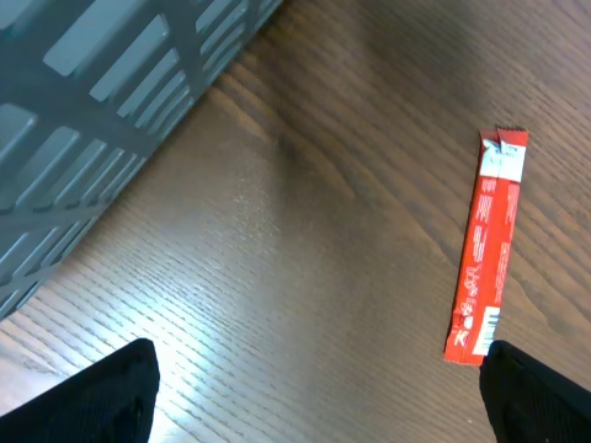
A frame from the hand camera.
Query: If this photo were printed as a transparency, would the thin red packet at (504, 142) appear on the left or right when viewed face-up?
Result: right
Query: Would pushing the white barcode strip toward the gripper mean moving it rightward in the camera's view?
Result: no
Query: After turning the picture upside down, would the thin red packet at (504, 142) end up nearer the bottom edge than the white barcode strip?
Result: yes
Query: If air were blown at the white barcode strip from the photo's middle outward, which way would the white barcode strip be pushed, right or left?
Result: right
